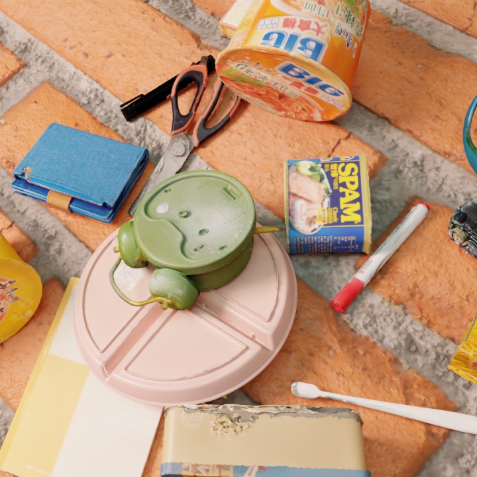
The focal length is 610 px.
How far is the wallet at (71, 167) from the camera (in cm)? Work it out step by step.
Opposite edges: (22, 158), (130, 190)
Real size parallel to the image plane: about 13.0 cm
Size in the image = sqrt((130 - 22)^2 + (190 - 158)^2) = 113 px
Depth = focal length * real size / size in the image = 610 * 13.0 / 113 = 70.2 cm
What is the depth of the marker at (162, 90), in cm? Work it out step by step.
Opposite edges: (122, 115), (215, 60)
Real size parallel to the image plane: about 13.1 cm
Size in the image = sqrt((215 - 122)^2 + (115 - 60)^2) = 108 px
Depth = focal length * real size / size in the image = 610 * 13.1 / 108 = 74.0 cm
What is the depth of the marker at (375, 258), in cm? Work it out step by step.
Opposite edges: (426, 204), (334, 309)
Real size parallel to the image plane: about 14.1 cm
Size in the image = sqrt((426 - 334)^2 + (309 - 204)^2) = 140 px
Depth = focal length * real size / size in the image = 610 * 14.1 / 140 = 61.4 cm
